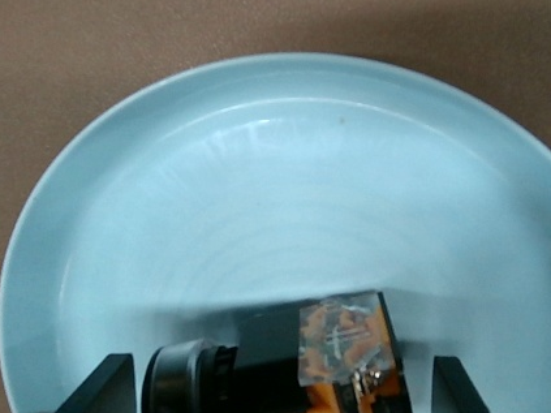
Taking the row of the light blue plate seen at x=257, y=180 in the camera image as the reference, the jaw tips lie below it.
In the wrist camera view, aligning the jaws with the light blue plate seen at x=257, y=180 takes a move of 6 mm left and 67 mm up.
